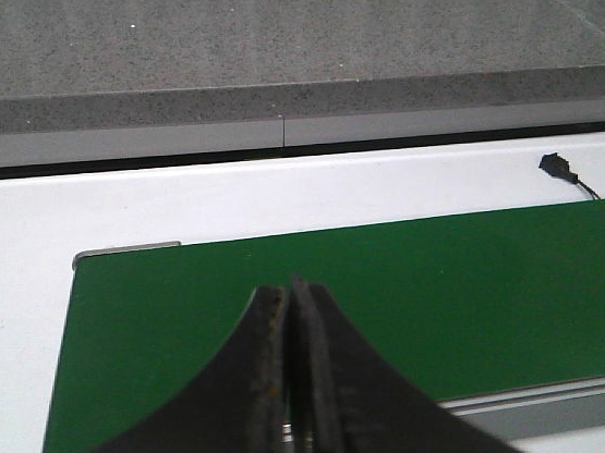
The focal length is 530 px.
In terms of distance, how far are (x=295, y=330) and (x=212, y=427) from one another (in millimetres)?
55

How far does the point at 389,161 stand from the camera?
601mm

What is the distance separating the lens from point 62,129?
0.536 metres

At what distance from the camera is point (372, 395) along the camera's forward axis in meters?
0.073

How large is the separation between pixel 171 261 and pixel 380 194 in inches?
9.80

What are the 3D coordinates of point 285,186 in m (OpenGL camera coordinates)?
(-0.019, 0.042, -0.567)

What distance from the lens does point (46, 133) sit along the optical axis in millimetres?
540

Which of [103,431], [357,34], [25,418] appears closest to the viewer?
[103,431]

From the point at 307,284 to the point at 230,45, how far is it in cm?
52.0

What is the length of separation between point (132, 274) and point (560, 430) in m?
0.317

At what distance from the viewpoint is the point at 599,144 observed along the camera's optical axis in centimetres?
63.3

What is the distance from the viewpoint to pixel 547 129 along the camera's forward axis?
25.53 inches

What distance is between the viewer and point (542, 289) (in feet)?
1.272

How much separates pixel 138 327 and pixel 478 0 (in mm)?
592

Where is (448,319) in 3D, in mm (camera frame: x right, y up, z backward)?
(98, -62, -368)

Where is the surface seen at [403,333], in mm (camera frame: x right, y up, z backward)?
(67, -70, -359)

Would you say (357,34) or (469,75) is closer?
(469,75)

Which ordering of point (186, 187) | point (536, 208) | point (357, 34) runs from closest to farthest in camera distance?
point (536, 208) < point (186, 187) < point (357, 34)

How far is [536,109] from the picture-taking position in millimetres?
625

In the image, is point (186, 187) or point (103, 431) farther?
point (186, 187)

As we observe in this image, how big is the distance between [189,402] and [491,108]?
1.996ft

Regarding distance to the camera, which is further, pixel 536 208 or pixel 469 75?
pixel 469 75

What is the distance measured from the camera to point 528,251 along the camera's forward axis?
414 millimetres
